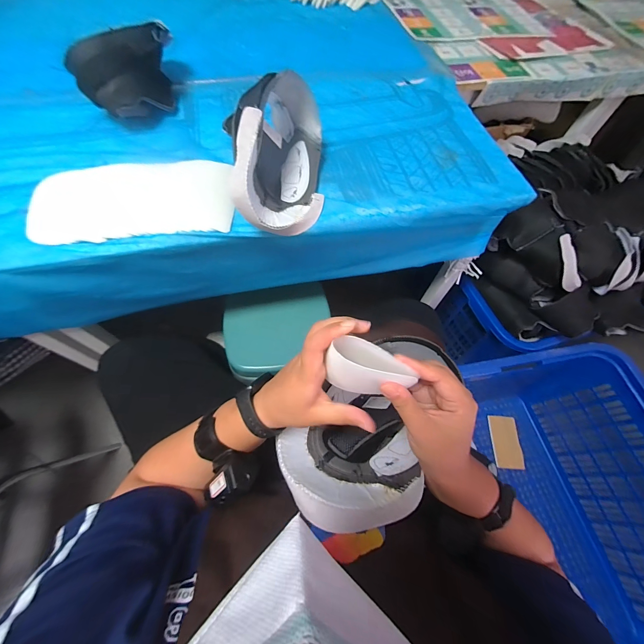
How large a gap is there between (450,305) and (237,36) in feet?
3.409

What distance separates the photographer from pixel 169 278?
0.553m

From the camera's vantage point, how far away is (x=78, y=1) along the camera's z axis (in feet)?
2.914

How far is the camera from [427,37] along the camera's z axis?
854 mm

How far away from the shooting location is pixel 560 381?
3.279 feet

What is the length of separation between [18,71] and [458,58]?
44.63 inches

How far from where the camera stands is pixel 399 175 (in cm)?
57.8

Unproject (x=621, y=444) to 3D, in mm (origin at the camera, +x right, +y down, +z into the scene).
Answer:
(861, 353, 847)

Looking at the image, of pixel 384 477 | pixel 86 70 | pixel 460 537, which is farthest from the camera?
pixel 86 70

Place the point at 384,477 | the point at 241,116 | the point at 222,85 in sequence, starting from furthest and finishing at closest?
the point at 222,85 > the point at 241,116 > the point at 384,477

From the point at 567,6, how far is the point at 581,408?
1.421 meters

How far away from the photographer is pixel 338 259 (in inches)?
25.56

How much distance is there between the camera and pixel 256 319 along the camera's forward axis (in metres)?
0.789

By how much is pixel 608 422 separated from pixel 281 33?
4.883 ft

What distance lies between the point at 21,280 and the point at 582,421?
146.3 cm

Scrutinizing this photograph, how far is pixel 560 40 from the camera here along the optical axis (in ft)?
2.991

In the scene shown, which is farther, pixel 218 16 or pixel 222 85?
pixel 218 16

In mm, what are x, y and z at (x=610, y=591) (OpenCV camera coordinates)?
(883, 824, 902)

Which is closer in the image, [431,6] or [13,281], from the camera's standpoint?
[13,281]

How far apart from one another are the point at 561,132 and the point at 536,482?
126.9 centimetres

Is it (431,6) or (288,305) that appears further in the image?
(431,6)

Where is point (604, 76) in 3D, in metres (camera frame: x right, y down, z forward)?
(0.817, -0.712, 0.852)

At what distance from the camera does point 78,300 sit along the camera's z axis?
1.781 ft
